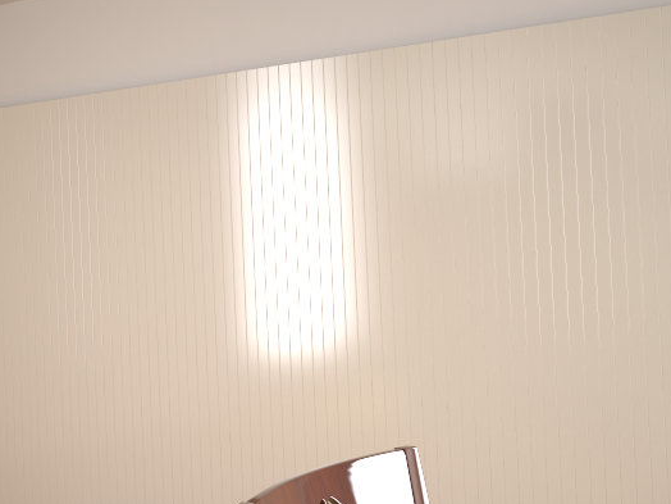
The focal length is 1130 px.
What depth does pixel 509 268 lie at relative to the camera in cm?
400

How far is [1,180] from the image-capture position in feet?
17.1

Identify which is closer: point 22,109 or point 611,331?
point 611,331

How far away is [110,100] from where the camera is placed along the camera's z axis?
4.89 metres

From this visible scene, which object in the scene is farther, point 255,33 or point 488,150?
point 255,33

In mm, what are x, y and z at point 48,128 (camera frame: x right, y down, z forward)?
(-1304, -558, 5072)

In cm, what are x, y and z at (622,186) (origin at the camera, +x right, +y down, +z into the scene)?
(95, -22, 381)

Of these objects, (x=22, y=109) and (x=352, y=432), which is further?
(x=22, y=109)

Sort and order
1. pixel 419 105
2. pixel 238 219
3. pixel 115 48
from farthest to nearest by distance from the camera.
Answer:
pixel 115 48 > pixel 238 219 > pixel 419 105

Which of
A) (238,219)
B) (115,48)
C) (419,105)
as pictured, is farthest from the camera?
(115,48)

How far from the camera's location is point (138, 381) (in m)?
4.83

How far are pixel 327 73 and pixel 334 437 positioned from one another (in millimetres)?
1398

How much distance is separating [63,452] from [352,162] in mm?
1935

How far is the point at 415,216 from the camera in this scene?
418 centimetres

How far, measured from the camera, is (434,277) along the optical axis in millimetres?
4143

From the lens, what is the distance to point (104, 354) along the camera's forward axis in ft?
16.2

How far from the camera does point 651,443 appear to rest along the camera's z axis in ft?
12.4

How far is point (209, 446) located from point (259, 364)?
0.43 meters

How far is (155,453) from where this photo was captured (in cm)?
479

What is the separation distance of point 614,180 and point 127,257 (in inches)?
83.2

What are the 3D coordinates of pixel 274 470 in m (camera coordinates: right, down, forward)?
(-0.24, 0.86, 4.49)

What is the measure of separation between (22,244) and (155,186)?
2.68 ft

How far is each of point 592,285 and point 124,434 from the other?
215 cm
